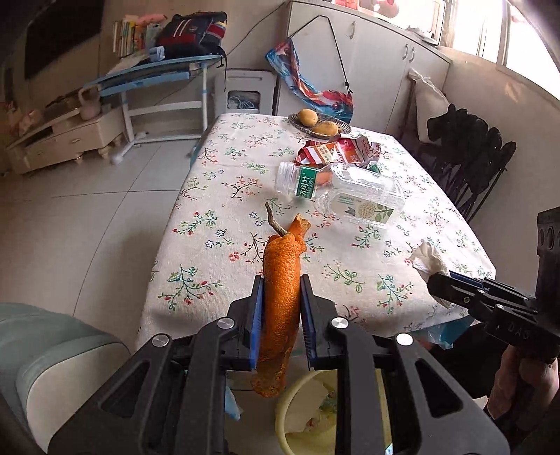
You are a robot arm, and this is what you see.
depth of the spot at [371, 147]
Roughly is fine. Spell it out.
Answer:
Twelve inches.
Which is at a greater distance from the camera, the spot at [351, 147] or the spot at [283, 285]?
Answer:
The spot at [351, 147].
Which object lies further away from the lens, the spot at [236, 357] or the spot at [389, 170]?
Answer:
The spot at [389, 170].
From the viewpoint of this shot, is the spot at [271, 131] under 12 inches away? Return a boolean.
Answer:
False
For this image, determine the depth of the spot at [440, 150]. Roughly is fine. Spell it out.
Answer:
Thirty-eight inches.
